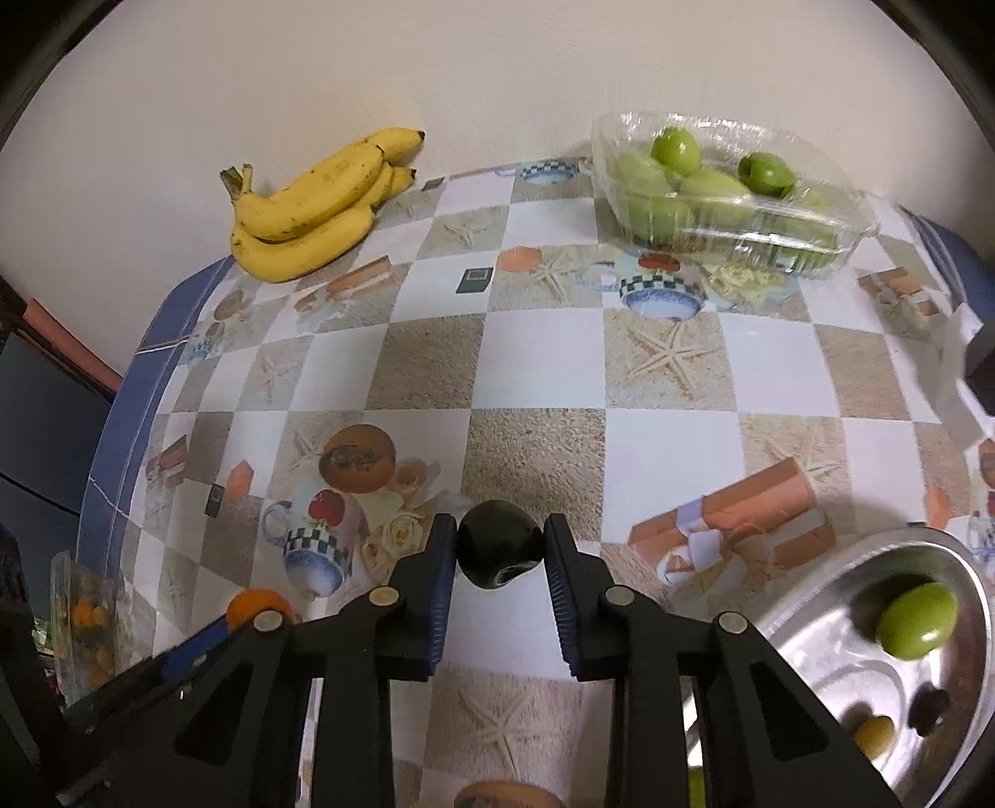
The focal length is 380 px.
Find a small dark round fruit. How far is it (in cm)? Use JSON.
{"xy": [499, 542], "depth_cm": 11.0}
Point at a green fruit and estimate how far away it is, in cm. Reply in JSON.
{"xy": [675, 150], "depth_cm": 19.7}
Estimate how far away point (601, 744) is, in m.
0.11
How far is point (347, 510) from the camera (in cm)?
19.0
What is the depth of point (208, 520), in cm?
21.6
